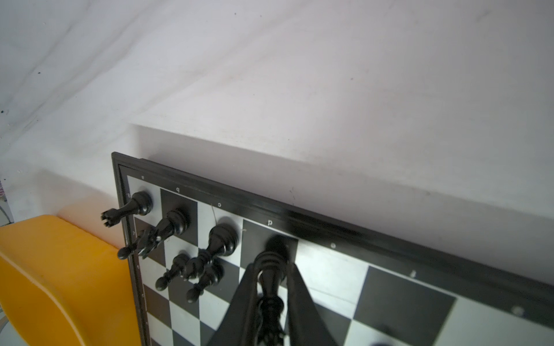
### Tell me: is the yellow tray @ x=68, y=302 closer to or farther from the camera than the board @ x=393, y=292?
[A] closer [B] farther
[B] farther

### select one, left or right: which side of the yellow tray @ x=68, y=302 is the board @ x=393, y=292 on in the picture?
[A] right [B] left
[A] right

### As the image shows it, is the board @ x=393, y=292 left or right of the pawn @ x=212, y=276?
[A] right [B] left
[A] right

